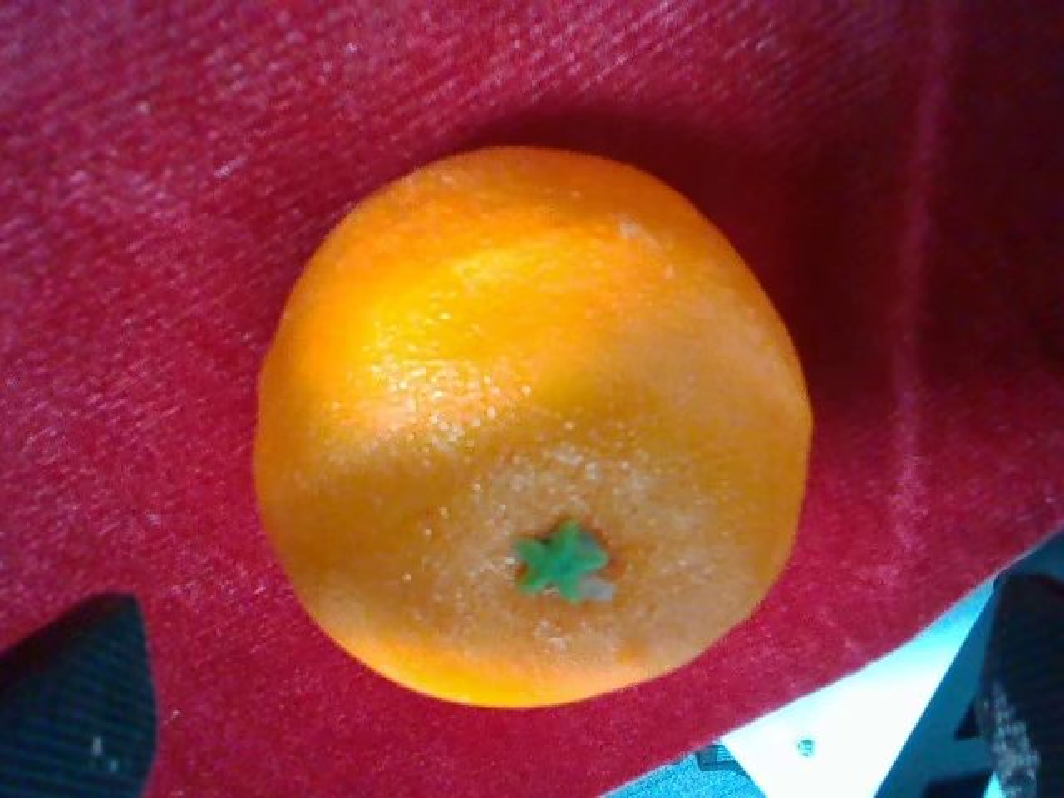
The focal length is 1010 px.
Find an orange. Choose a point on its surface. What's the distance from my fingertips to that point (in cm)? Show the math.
Where the fingertips would meet: at (568, 651), depth ≈ 12.4 cm
Orange: at (534, 433), depth ≈ 10.8 cm
Ahead = object depth − fingertip depth = 10.8 − 12.4 = -1.6 cm
Right of the fingertips ≈ -0.4 cm
Down from the fingertips ≈ -2.7 cm
Distance = √(ahead² + right² + down²) = √((-1.6)² + (-0.4)² + (-2.7)²) = 3.2 cm
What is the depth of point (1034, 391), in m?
0.179
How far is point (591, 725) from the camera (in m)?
0.212
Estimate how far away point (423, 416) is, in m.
0.108
